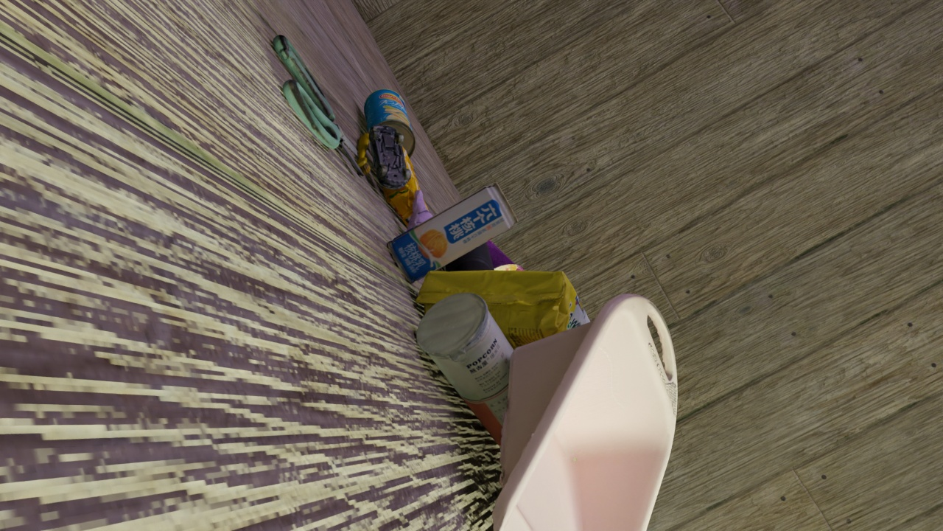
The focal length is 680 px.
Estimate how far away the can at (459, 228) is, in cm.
72.7
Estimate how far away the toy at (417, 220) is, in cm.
88.6
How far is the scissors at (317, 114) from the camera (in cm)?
71.6
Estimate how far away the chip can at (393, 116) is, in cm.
106.7
